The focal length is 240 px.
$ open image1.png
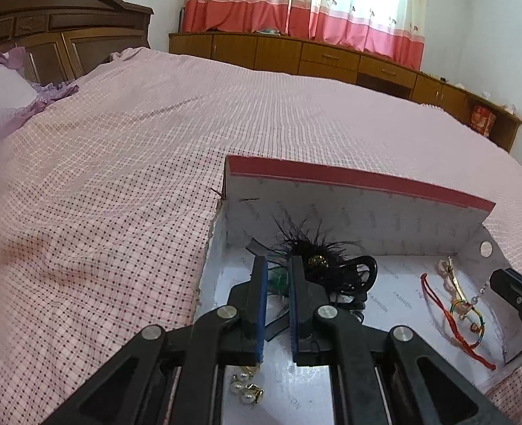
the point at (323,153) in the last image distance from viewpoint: 0.354 metres
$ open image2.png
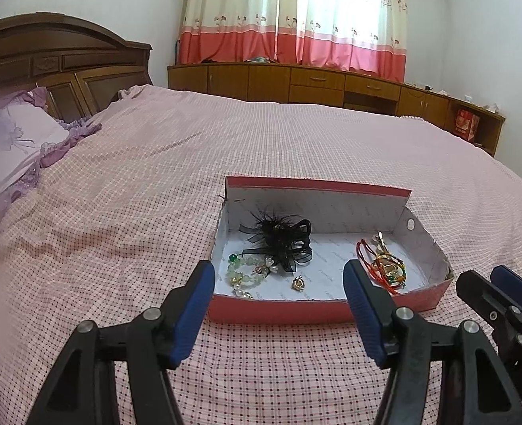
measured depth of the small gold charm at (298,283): 0.265 metres
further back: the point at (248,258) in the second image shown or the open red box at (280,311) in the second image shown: The point at (248,258) in the second image shown
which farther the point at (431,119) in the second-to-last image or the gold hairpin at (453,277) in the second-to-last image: The point at (431,119) in the second-to-last image
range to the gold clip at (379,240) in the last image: 0.319 metres
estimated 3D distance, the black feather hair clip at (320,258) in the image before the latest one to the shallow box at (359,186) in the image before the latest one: 0.061 metres
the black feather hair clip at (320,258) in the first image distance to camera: 0.155 metres
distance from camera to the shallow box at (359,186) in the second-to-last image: 0.168 metres
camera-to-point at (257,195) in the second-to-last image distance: 0.174 metres
